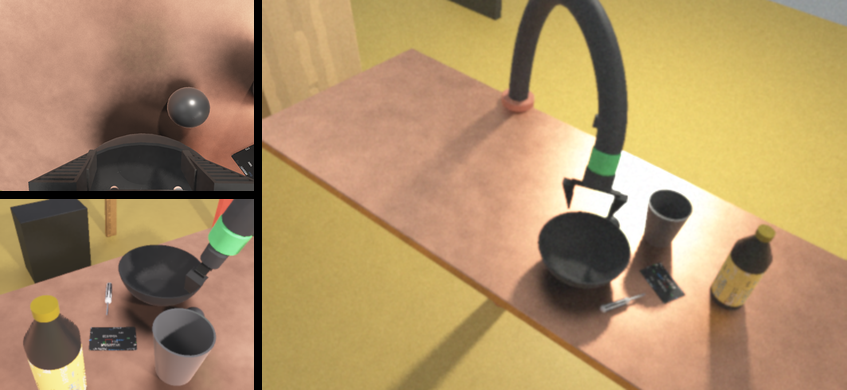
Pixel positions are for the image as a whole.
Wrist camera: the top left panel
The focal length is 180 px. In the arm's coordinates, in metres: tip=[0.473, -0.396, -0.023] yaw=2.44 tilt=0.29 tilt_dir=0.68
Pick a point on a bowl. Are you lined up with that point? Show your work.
Bowl: at (140, 163)
Where the gripper would land: (138, 136)
Gap right in the image ≈ 0.005 m
Gap up in the image ≈ -0.073 m
Image right, in the arm's axes = (cos(yaw), sin(yaw)) = (cos(2.44), sin(2.44)) = (-0.764, 0.645)
Image up, in the arm's axes = (-sin(yaw), cos(yaw)) = (-0.645, -0.764)
Move = gap right * image right + gap up * image up = 0.005 * (-0.764, 0.645) + (-0.073) * (-0.645, -0.764) = (0.043, 0.059) m
Target = tip + move = (0.473, -0.396) + (0.043, 0.059) = (0.516, -0.337) m
Distance to move = sqrt(0.043^2 + 0.059^2) = 0.073 m
Lined up (within 0.02 m)? 0.073 >= 0.02, so no
